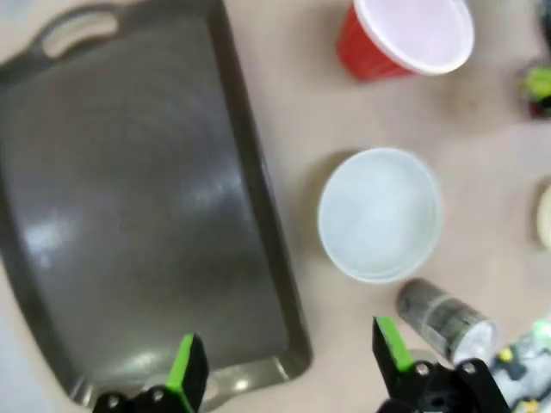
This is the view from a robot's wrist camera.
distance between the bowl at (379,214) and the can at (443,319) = 11.8 cm
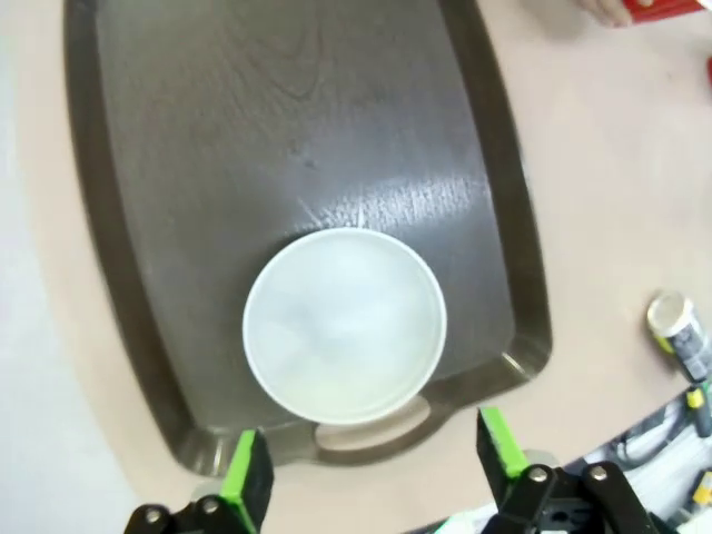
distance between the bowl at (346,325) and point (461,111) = 16.9 cm
